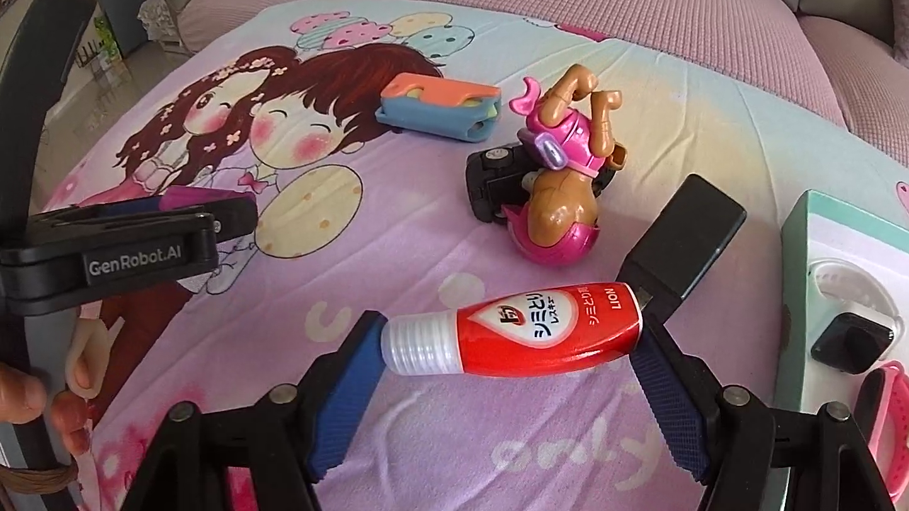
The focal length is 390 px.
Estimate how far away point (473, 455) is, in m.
0.117
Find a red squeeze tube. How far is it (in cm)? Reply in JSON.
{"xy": [566, 329], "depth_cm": 10.1}
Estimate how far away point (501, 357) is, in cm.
9.9
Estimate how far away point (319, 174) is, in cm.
20.3
